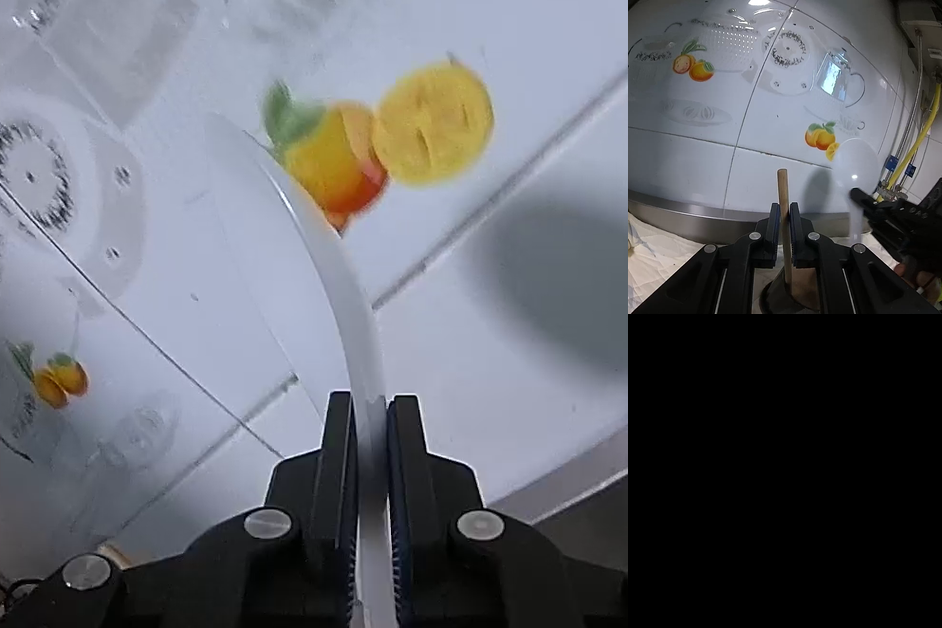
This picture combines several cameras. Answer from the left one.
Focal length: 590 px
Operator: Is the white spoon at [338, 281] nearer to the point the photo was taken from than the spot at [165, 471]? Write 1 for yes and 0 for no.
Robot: 1
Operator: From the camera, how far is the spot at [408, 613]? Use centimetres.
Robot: 7.1 centimetres
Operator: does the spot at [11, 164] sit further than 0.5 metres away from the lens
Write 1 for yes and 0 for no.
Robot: 0
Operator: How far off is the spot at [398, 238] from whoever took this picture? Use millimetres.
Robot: 224 millimetres
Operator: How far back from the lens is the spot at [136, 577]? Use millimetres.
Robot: 75 millimetres
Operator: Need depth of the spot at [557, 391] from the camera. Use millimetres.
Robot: 234 millimetres
